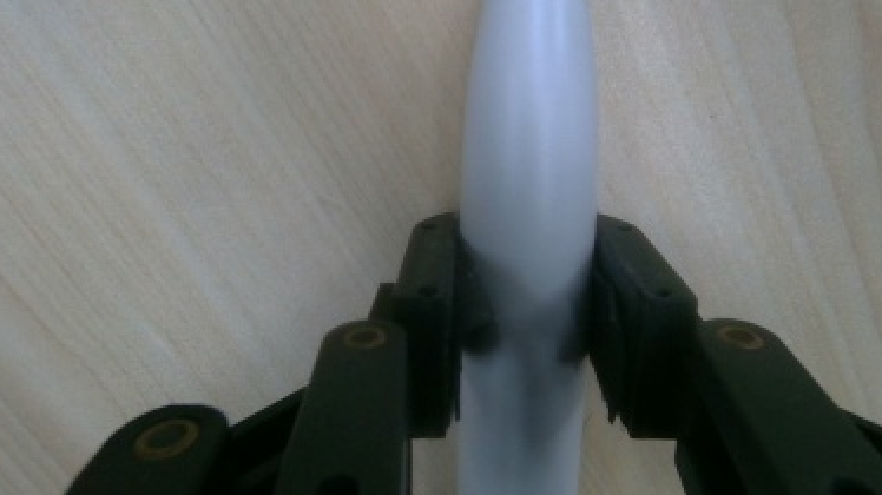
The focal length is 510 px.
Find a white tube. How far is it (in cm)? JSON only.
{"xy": [527, 194], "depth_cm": 8.0}
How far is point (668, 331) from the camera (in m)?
0.070
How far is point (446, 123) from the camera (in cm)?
10.7
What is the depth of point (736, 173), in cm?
11.0
